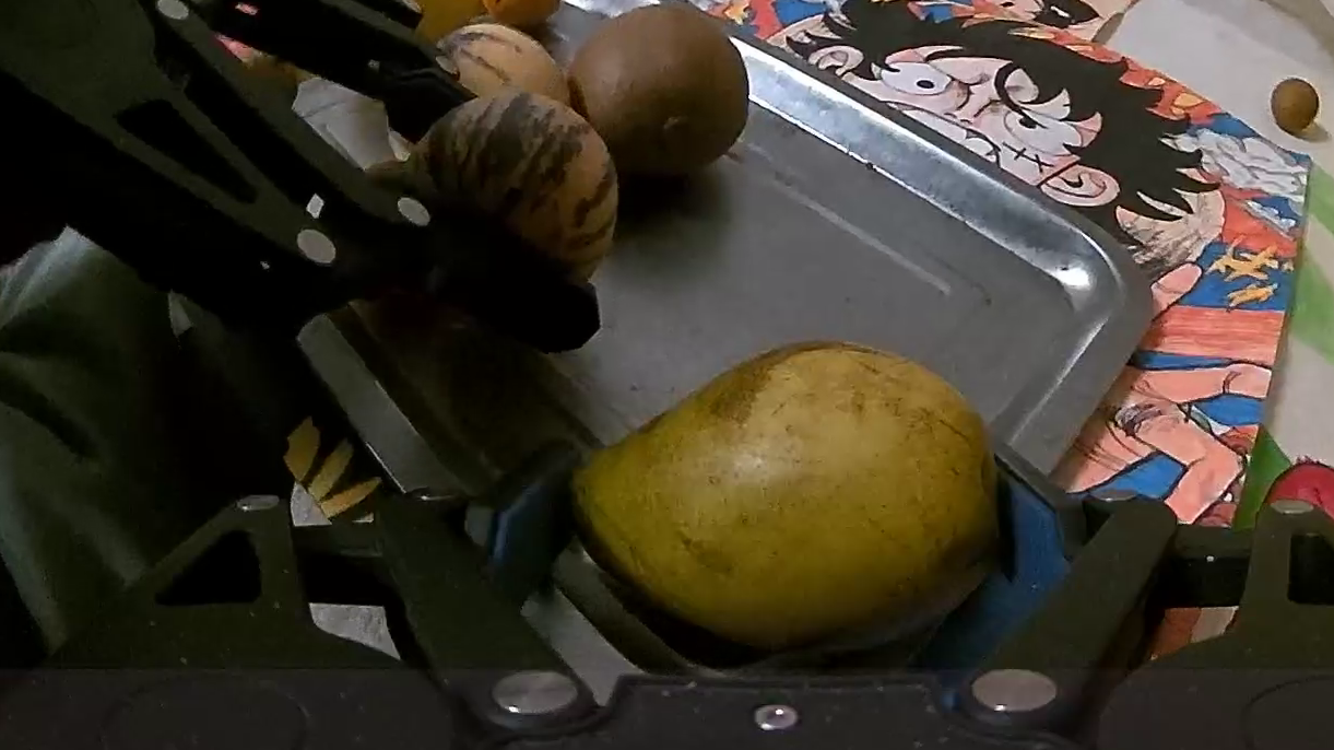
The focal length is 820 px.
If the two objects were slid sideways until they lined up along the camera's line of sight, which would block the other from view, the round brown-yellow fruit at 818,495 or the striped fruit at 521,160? the round brown-yellow fruit
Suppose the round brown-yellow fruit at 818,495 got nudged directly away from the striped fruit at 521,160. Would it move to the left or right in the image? right
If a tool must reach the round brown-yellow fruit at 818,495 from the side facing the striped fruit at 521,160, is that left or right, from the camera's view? left
